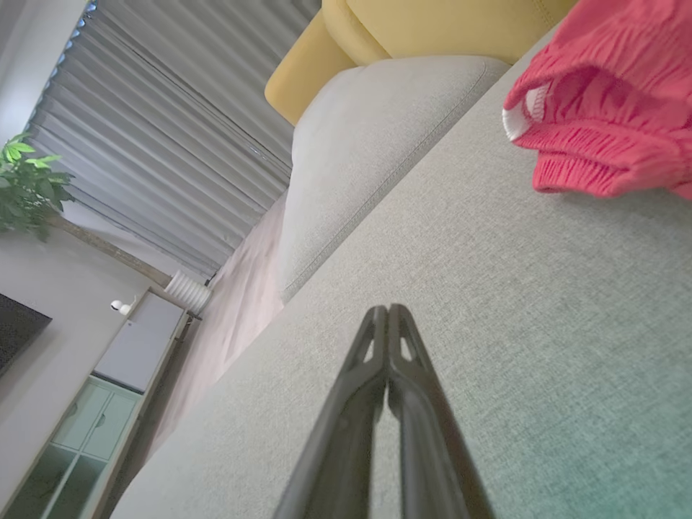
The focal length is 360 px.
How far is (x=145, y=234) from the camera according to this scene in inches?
153.37

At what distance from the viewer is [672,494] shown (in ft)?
0.28

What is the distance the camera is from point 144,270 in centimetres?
333.5

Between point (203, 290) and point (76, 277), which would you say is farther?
point (203, 290)

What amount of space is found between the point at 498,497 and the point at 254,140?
373.7 cm

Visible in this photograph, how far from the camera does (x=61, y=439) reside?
6.007ft

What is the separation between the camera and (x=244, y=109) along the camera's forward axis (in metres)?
3.41

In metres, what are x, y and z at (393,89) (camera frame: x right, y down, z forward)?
(0.097, -0.346, 0.742)

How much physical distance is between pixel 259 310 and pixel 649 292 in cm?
194.5

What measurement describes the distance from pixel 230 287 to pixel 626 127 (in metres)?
3.05

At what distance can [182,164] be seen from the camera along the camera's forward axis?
360.3 cm

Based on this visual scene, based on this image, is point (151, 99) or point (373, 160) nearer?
point (373, 160)

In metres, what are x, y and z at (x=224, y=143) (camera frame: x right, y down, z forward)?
(-1.121, -1.073, 3.536)

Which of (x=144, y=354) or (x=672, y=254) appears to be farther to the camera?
(x=144, y=354)

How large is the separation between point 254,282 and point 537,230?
2.38 m

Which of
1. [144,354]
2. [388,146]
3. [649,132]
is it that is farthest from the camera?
[144,354]

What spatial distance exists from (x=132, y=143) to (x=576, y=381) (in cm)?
405.9

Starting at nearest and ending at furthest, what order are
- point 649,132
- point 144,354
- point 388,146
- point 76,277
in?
point 649,132, point 388,146, point 144,354, point 76,277

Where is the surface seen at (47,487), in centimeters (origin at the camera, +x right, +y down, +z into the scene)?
(-146.0, 111.0, 172.7)

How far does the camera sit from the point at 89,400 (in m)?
2.07

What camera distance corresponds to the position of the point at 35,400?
216.8 centimetres

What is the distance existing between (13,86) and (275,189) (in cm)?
223.2

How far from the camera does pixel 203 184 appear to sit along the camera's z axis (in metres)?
3.70
